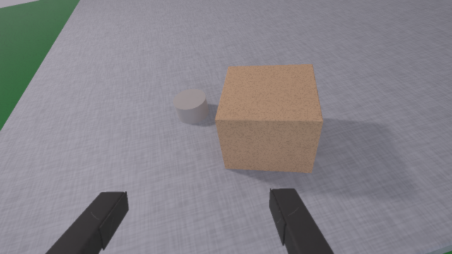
From the wrist camera view, how far is the box seen at [270, 118] from the fingertips?
(a) 0.06 m (b) 0.02 m (c) 0.10 m (d) 0.04 m
c
From the wrist camera view, how far is point [179, 198] from the fingertips?
(a) 0.04 m (b) 0.06 m (c) 0.12 m (d) 0.22 m
c
From the wrist camera view, how far is point [448, 53] from the fingertips?
(a) 0.86 m (b) 1.82 m (c) 0.41 m (d) 3.86 m
c
From the wrist camera view, how far is point [207, 188] from the fingertips?
(a) 0.08 m (b) 0.12 m
b
